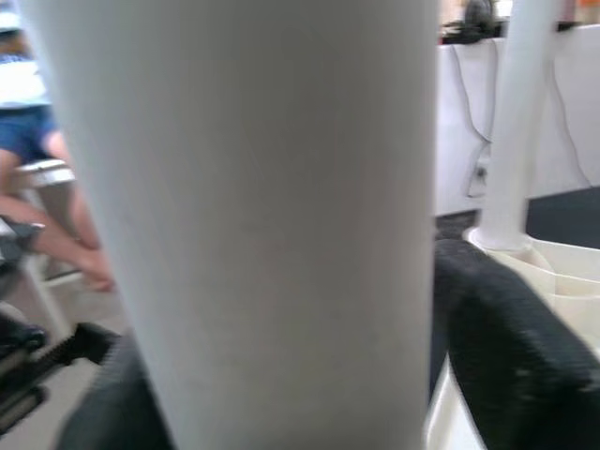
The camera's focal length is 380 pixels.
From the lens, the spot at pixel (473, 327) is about 67 millimetres away.
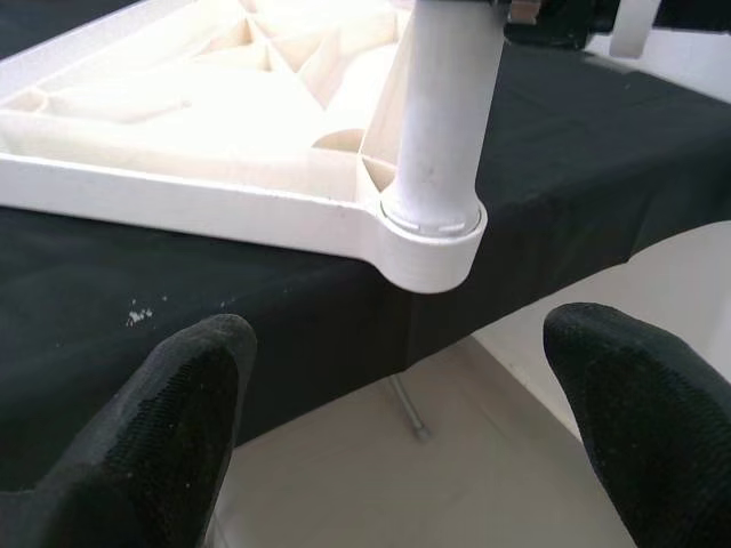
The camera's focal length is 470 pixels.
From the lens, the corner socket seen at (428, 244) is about 226 millimetres away.
